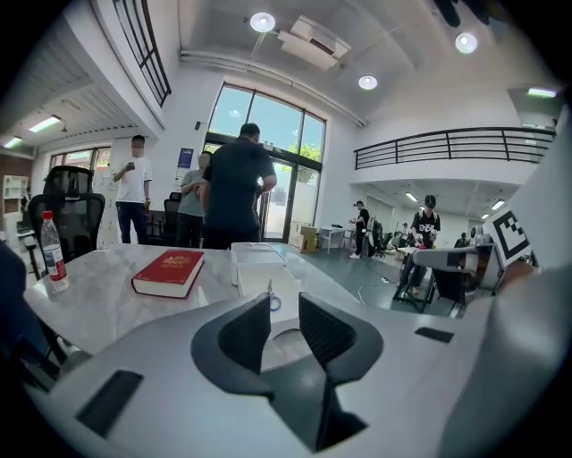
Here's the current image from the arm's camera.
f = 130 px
The estimated depth of the surface at (283, 160) from the camera is 3.57 meters.
Of the two, the surface at (354, 165) and the surface at (316, 110), the one nearest the camera is the surface at (316, 110).
The distance from the camera to the surface at (193, 300) is 0.30 meters.
Behind the surface at (388, 139), at a greater camera distance, sits the surface at (354, 191), by 1.45 meters.
The vector from the surface at (354, 191) to the surface at (354, 165) has a length of 0.95 meters.
Along the camera's viewing axis, the surface at (316, 241) is 3.49 meters out.
The distance separating the surface at (388, 139) and the surface at (316, 241) is roughly 3.84 meters.
